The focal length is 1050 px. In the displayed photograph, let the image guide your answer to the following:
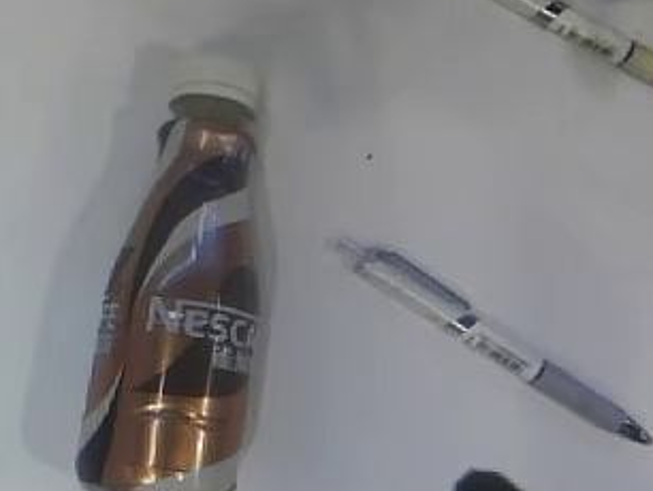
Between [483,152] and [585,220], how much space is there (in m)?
0.051

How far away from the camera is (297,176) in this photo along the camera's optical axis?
426mm

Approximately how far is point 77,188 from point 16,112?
3.9cm

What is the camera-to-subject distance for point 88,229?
1.320 ft

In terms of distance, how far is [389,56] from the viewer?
1.450ft

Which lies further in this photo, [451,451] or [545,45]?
[545,45]

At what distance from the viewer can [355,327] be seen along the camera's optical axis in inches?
16.65

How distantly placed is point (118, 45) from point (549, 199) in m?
0.188

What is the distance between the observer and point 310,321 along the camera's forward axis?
0.419 meters

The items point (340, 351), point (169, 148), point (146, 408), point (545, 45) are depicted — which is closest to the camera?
point (146, 408)

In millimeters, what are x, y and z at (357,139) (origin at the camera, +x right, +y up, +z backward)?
(12, 43, -434)

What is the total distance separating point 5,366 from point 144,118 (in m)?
0.111

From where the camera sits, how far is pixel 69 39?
0.411m

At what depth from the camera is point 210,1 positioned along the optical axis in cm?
42.7

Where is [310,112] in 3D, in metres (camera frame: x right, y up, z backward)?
(-0.007, 0.054, -0.431)

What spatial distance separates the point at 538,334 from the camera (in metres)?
0.441

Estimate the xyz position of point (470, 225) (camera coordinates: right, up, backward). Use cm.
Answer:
(5.8, 0.8, -44.0)

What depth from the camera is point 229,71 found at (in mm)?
412

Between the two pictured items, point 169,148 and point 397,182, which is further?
point 397,182

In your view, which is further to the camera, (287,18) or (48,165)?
(287,18)

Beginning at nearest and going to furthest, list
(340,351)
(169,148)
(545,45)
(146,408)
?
(146,408)
(169,148)
(340,351)
(545,45)

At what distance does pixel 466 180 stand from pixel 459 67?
0.048 m

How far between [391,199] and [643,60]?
12.1 cm
